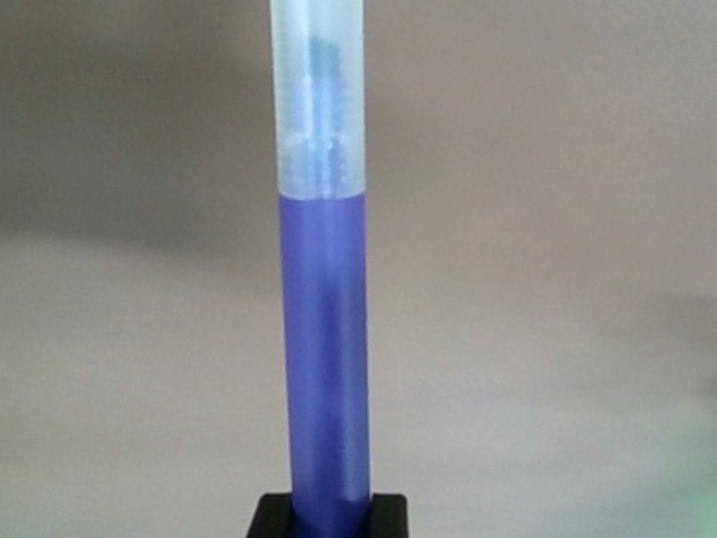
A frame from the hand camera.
Pixel (382,209) is farther from the camera than pixel (6,140) by 5.3 centimetres.
The distance from the camera to pixel (631,256) is 31.3 centimetres.
Of pixel (686,456) and pixel (22,163), the shallower in depth is pixel (22,163).
Between pixel (61,67) and pixel (631,256), the distance is 22.7 centimetres.
The distance between the lens and pixel (158,50) is 19.9 centimetres.
Straight-line distance, pixel (22,163) to pixel (158,50): 5.2 centimetres.
